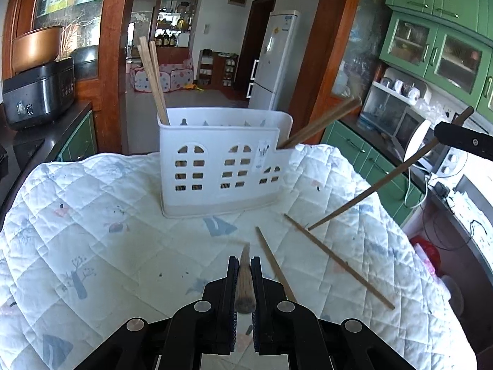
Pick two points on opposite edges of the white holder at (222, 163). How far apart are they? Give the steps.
Actual span ≈ 15.5 cm
Edge pixels: (224, 108), (230, 212)
Span in the image = sqrt((230 - 224)^2 + (212 - 108)^2) = 104 px
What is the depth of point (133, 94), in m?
3.04
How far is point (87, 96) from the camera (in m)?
0.70
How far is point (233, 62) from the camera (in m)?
3.57
